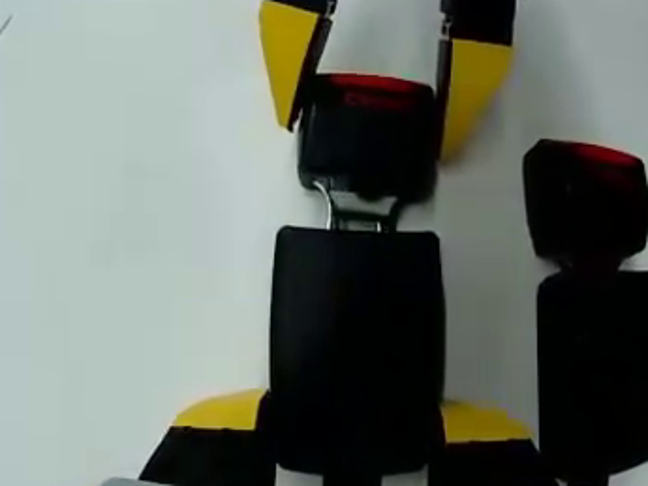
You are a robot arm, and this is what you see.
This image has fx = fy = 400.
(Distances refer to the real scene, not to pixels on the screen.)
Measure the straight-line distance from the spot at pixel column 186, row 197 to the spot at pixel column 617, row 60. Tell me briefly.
Around 25.6 cm.
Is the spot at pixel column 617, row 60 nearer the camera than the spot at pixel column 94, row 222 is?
No.
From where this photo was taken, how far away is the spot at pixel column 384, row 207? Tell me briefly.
14.7 cm from the camera.
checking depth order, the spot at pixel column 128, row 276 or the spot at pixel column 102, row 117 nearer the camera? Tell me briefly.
the spot at pixel column 128, row 276
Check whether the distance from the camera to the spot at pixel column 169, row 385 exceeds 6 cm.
Yes.
